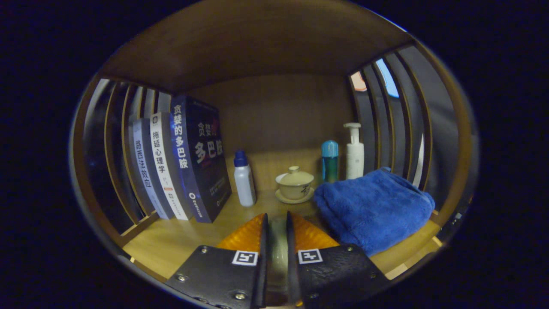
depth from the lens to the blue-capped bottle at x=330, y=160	27.7 centimetres
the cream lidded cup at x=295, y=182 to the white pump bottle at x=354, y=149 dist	16.2 centimetres
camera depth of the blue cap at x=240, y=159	27.6 centimetres
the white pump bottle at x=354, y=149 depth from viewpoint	28.7 centimetres
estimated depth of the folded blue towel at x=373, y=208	14.7 centimetres
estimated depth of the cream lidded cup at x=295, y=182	26.6 centimetres
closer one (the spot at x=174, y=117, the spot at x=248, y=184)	the spot at x=174, y=117
